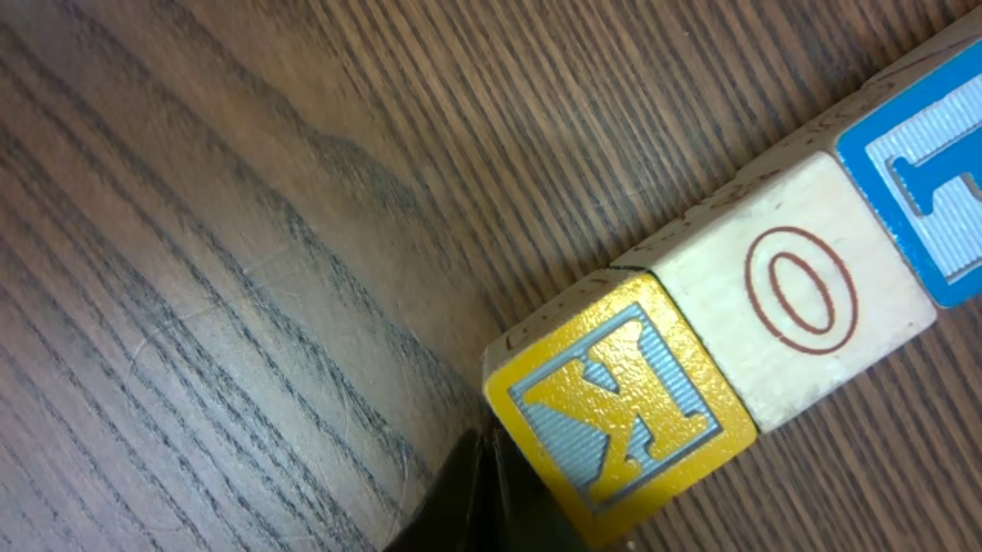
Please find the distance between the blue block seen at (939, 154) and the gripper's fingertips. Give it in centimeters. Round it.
9 cm
